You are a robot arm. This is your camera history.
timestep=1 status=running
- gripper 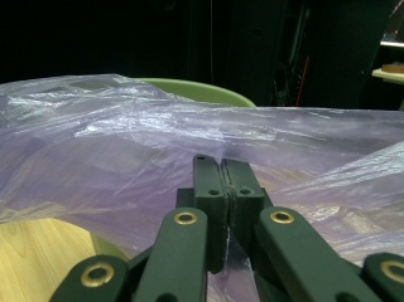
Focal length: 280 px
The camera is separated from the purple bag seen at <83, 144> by 0.122 m.
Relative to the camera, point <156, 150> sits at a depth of 0.119 m.
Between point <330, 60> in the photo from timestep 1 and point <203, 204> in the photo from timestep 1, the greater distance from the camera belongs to point <330, 60> in the photo from timestep 1.
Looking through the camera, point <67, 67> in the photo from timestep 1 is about 1.321 m away.
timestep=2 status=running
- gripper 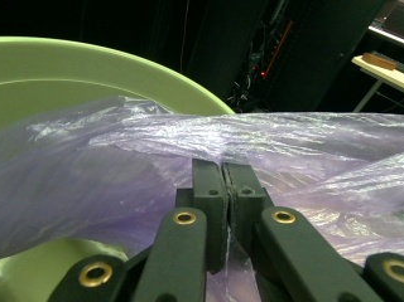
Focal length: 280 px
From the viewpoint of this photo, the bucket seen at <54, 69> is 0.217 m away.
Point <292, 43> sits 1.795 m from the camera.
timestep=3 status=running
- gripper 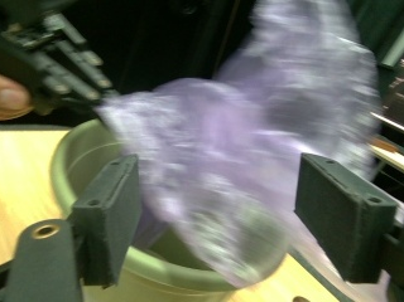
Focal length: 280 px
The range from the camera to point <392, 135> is 1.612 m.
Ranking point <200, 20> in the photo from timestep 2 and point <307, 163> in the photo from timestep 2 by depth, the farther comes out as point <200, 20> in the photo from timestep 2.
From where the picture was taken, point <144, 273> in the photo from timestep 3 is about 0.155 m away.
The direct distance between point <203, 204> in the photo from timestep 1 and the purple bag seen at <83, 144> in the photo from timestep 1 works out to 0.072 m.
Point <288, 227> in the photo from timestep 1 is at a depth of 0.067 m.
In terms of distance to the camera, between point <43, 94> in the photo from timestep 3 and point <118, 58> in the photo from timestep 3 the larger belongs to point <118, 58> in the photo from timestep 3.
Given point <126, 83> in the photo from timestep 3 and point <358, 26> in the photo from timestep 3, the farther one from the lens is point <358, 26> in the photo from timestep 3.
